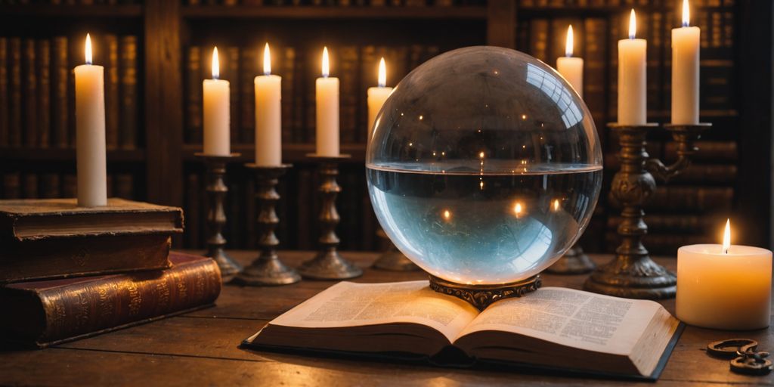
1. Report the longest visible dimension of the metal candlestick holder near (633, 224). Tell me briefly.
Around 17.0 cm long.
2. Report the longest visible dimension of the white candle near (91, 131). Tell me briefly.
Around 15.8 cm long.
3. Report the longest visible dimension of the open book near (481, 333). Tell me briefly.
Around 34.6 cm long.
